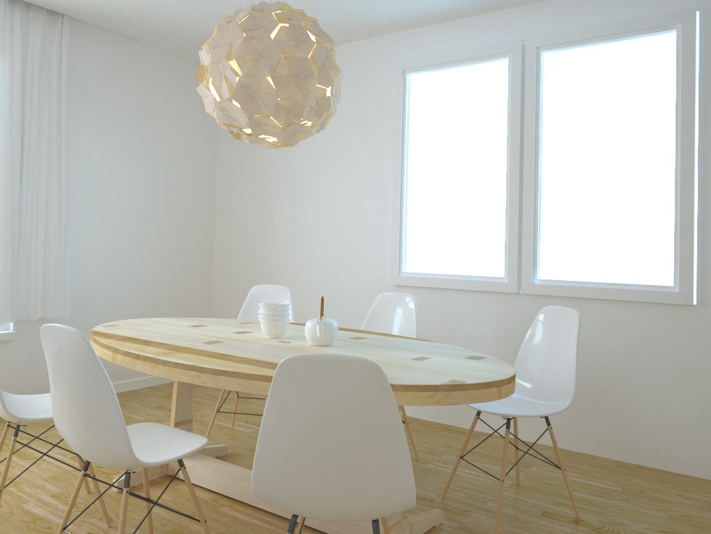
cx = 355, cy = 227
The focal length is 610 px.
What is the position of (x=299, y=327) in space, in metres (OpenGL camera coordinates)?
(-0.30, -0.52, -3.25)

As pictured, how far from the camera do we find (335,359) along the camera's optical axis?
58.1 inches

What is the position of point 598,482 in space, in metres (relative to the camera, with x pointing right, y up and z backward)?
(1.23, -1.29, -3.11)

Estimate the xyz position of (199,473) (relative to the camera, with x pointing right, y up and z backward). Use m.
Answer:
(-0.74, -1.16, -2.91)

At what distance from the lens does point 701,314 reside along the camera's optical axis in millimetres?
3240

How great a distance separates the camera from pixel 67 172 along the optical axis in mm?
4287

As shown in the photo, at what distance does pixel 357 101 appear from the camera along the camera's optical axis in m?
4.60

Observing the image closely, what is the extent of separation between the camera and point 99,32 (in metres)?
4.55

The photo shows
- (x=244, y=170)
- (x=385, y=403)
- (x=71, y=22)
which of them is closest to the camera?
(x=385, y=403)

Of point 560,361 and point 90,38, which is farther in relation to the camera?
point 90,38

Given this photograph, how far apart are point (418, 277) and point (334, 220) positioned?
2.86 ft

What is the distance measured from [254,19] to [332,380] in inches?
64.3

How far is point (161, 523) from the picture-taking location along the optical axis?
2528mm

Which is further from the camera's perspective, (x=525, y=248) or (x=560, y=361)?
(x=525, y=248)

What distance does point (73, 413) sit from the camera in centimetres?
189

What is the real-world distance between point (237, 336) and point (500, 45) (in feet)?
8.03

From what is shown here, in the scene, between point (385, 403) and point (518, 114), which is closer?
point (385, 403)

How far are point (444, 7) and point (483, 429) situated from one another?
270cm

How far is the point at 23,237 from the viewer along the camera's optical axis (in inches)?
158

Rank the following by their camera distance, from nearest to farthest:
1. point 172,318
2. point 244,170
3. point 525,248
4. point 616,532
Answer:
point 616,532
point 172,318
point 525,248
point 244,170

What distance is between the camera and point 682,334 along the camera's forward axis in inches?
129

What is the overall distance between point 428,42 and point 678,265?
2.16 m

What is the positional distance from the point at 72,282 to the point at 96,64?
1.60 meters
